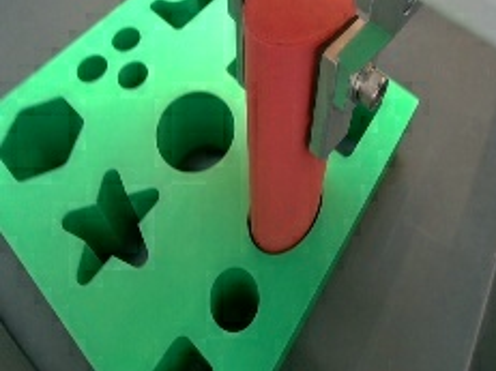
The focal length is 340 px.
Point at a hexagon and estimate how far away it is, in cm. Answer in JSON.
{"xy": [44, 138], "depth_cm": 24.9}
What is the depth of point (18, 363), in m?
0.203
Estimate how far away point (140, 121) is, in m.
0.232
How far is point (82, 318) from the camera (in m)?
0.176
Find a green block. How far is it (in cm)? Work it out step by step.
Position in the image: (125, 166)
Edges: (17, 89), (317, 293)
Size in pixels = √((317 − 17)² + (293 − 89)²) = 363 px
Physical size ≈ 23.4 cm
Distance from the camera = focal length × physical size ÷ size in pixels = 340 × 23.4 ÷ 363 = 21.9 cm
